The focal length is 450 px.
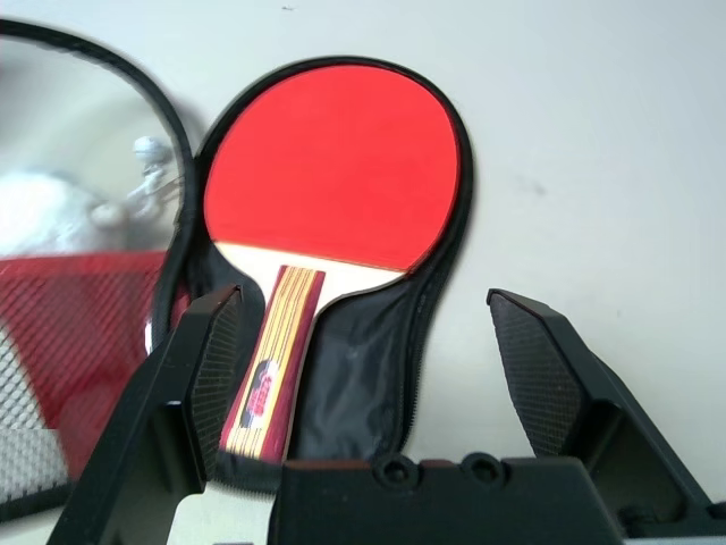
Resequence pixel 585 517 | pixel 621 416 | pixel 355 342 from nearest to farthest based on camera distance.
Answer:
pixel 585 517
pixel 621 416
pixel 355 342

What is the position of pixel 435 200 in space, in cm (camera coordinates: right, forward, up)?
(4.3, 24.7, 4.0)

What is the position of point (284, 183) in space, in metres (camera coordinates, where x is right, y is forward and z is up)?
(-0.044, 0.267, 0.053)

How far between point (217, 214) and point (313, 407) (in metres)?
0.13

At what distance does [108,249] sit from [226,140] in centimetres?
10.0

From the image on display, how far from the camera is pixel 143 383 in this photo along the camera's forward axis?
0.285 feet

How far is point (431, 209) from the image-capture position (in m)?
0.24

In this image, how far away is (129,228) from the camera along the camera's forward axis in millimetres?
284

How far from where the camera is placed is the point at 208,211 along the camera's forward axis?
269 mm

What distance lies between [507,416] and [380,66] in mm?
231

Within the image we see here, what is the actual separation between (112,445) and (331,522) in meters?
0.04

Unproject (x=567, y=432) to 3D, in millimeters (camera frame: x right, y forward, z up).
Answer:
(43, 90, -33)

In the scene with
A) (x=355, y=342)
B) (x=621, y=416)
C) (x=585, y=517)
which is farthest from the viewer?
(x=355, y=342)

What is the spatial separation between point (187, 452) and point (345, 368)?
0.455ft

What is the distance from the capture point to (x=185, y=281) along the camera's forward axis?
0.842 feet

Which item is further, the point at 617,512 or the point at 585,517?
the point at 617,512

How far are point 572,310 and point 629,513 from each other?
0.16 metres

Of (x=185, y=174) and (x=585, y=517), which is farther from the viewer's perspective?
(x=185, y=174)

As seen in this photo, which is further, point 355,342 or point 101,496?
point 355,342

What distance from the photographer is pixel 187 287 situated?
0.838 ft

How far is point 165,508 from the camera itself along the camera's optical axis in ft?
0.28

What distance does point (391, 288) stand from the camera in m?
0.23

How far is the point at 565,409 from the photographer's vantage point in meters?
0.09
